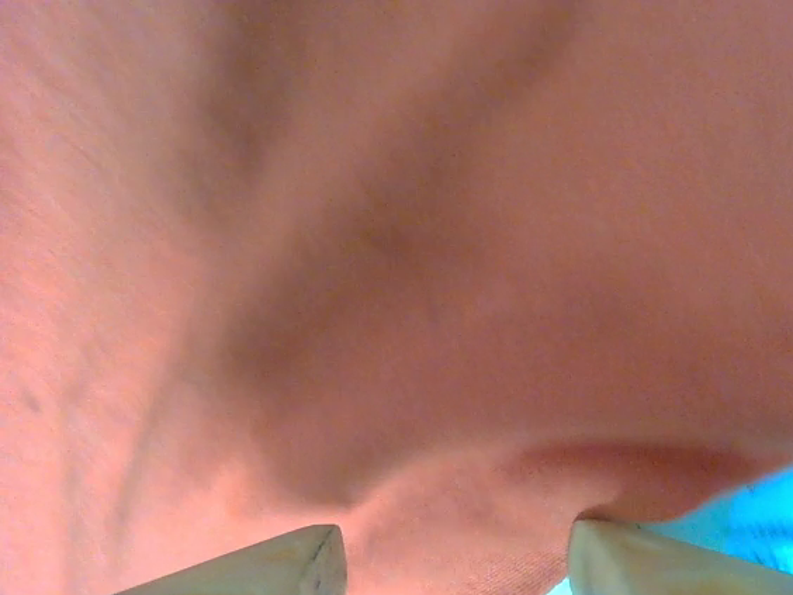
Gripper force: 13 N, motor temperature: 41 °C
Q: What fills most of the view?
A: Soft, folded reddish-pink fabric fills most of the view.
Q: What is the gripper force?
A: 13 N
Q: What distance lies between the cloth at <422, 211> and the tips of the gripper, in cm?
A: Roughly 5.6cm.
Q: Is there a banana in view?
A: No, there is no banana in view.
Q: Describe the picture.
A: A close-up of soft reddish-pink fabric with shadowed folds, with two pale gripper fingers at the bottom edge and a bright blue patch in the lower right corner.
